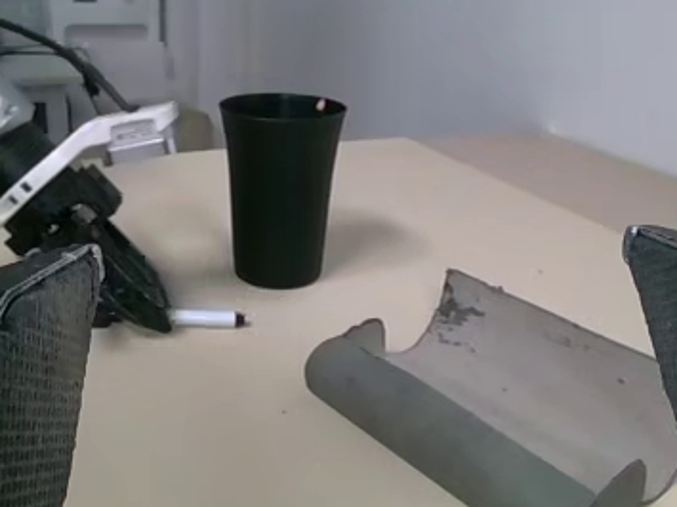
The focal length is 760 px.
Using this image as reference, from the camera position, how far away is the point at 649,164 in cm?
76.6

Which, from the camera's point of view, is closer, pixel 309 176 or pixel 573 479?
pixel 573 479

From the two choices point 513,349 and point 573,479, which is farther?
point 513,349

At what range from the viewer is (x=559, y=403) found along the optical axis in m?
0.364

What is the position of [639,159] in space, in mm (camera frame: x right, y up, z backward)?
(302, 95, -773)

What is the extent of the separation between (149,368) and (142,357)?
0.012 meters

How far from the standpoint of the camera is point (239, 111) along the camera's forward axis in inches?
18.87

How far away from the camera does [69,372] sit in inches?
3.44

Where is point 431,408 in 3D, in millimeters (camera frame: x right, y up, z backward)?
(39, -65, -321)

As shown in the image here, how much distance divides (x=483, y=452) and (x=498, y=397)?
0.224ft

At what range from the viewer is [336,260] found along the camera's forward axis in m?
0.532

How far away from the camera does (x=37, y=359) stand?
7.7 centimetres

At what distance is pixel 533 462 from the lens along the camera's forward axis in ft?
0.972

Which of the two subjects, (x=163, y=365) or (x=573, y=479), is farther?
(x=163, y=365)

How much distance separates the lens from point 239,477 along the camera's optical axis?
308 mm

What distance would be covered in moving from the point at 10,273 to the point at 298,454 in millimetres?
259

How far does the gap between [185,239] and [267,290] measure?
0.098 metres

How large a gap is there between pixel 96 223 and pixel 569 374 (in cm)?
25.6

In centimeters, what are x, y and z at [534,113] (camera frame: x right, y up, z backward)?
(22.3, 16.1, -87.2)

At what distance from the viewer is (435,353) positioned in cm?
41.0

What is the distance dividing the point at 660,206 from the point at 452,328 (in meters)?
0.366
